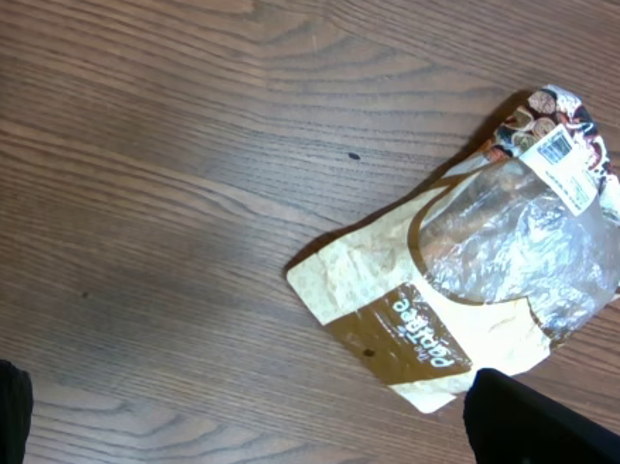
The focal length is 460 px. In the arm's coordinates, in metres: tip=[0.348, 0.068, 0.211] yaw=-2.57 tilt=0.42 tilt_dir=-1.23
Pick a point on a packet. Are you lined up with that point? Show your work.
Packet: pixel (451, 291)
Spot straight below the gripper: (210, 259)
Gap right in the image: about 0.145 m
Gap up in the image: about -0.013 m
Image right, in the arm's axes = (cos(yaw), sin(yaw)) = (cos(-2.57), sin(-2.57)) = (-0.841, -0.541)
Image up, in the arm's axes = (-sin(yaw), cos(yaw)) = (0.541, -0.841)
Move = gap right * image right + gap up * image up = 0.145 * (-0.841, -0.541) + (-0.013) * (0.541, -0.841) = (-0.129, -0.068) m
Goal = tip + move = (0.348, 0.068) + (-0.129, -0.068) = (0.219, 0.000) m
Length of the move = sqrt((-0.129)^2 + (-0.068)^2) = 0.146 m
Lined up (within 0.02 m)? 0.146 >= 0.02, so no
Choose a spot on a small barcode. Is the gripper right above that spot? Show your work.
Small barcode: pixel (555, 148)
Spot straight below the gripper: (210, 259)
Gap right in the image: about 0.216 m
Gap up in the image: about 0.076 m
Image right, in the arm's axes = (cos(yaw), sin(yaw)) = (cos(-2.57), sin(-2.57)) = (-0.841, -0.541)
Image up, in the arm's axes = (-sin(yaw), cos(yaw)) = (0.541, -0.841)
Move = gap right * image right + gap up * image up = 0.216 * (-0.841, -0.541) + 0.076 * (0.541, -0.841) = (-0.141, -0.181) m
Goal = tip + move = (0.348, 0.068) + (-0.141, -0.181) = (0.207, -0.113) m
Length of the move = sqrt((-0.141)^2 + (-0.181)^2) = 0.229 m
Lined up (within 0.02 m)? 0.229 >= 0.02, so no
